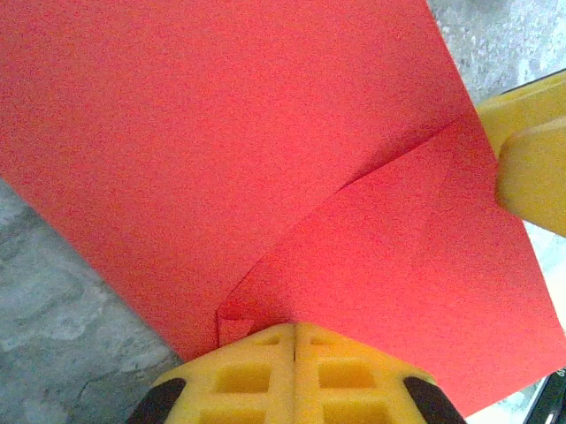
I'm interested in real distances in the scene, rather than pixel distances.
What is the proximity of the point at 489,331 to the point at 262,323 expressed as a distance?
0.07m

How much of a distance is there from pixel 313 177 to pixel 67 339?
2.40 inches

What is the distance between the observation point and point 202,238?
71 millimetres

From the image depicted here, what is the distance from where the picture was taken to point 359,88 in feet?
0.29

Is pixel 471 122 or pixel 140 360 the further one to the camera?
pixel 471 122

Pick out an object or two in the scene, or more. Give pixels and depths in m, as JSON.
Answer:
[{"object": "paper", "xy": [265, 159], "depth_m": 0.077}]

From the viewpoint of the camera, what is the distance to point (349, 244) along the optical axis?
9.6cm

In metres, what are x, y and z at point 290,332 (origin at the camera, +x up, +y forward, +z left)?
(-0.029, 0.083, -0.001)

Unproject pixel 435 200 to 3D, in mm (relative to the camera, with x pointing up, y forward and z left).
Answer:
(4, 97, -42)

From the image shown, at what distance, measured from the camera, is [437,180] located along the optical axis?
96 millimetres

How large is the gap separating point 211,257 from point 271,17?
51 millimetres

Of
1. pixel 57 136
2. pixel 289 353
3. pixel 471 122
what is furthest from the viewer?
pixel 471 122

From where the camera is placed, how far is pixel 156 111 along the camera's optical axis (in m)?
0.06

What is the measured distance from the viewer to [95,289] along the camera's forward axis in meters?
0.06

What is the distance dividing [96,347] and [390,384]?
54 mm

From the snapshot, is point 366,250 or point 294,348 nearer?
point 294,348

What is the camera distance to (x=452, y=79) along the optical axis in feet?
0.31

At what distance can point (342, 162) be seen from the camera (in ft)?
0.30
